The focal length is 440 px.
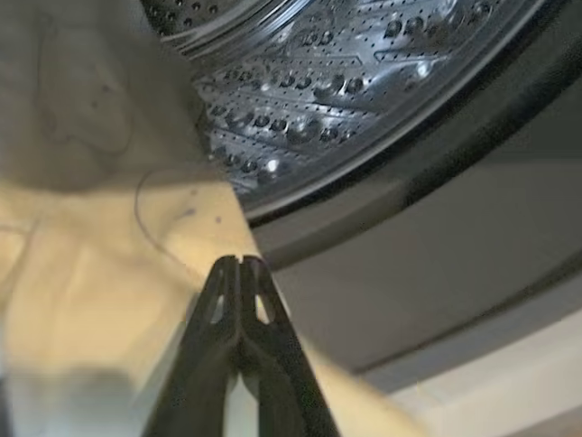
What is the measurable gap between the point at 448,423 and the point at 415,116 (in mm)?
131

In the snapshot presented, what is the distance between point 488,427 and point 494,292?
0.093m

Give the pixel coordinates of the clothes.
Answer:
[53, 159]

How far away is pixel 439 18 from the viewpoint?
29.7cm

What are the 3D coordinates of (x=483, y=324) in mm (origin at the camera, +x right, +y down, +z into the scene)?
(56, 31, 139)

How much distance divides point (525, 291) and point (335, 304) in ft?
0.193

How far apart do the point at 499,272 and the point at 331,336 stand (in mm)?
56

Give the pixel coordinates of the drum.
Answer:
[342,23]

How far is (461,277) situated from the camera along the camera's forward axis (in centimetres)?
14.8

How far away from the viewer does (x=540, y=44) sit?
14.4cm

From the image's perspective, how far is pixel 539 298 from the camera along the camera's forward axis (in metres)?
0.133

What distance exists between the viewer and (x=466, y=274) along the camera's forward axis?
0.148 m

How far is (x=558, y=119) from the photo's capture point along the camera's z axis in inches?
5.47

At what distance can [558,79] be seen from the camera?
0.141 metres

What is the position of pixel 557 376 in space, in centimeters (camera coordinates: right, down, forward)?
(10.6, 6.3, 18.9)

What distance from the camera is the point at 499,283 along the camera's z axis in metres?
0.141
